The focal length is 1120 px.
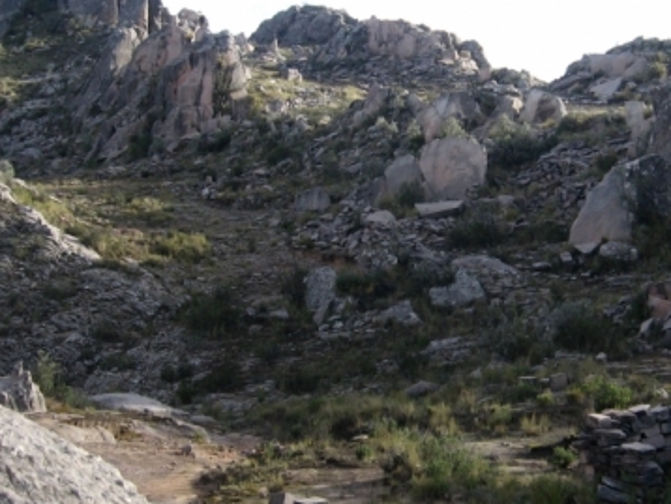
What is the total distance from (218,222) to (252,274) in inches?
195

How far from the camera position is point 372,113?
115 feet

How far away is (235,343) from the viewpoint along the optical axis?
21.7m

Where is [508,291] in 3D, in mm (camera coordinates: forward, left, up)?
(21963, -3441, -783)

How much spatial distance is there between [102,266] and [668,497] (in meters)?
15.4

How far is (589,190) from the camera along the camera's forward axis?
25565 mm

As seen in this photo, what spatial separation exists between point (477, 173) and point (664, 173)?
17.9 feet

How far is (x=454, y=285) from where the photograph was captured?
2208cm

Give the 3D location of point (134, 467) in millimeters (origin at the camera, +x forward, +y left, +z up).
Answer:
(13832, 2387, -2581)

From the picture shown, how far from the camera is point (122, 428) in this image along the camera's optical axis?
51.6ft

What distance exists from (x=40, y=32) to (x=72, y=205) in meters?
24.7

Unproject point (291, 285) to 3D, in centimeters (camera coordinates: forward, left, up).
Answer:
(2412, 91, -72)

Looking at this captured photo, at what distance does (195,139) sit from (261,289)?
14621mm

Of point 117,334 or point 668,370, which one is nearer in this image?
point 668,370

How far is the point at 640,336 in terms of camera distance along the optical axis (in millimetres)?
18238

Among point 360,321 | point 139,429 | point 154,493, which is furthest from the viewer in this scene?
point 360,321

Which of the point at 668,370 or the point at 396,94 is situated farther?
the point at 396,94

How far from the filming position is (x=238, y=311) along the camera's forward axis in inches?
903

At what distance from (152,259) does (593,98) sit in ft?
60.2

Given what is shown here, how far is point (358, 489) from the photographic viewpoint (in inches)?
494

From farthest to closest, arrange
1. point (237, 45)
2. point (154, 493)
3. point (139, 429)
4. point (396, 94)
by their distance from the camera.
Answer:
1. point (237, 45)
2. point (396, 94)
3. point (139, 429)
4. point (154, 493)

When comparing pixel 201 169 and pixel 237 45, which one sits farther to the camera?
pixel 237 45

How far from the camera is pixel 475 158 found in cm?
2815
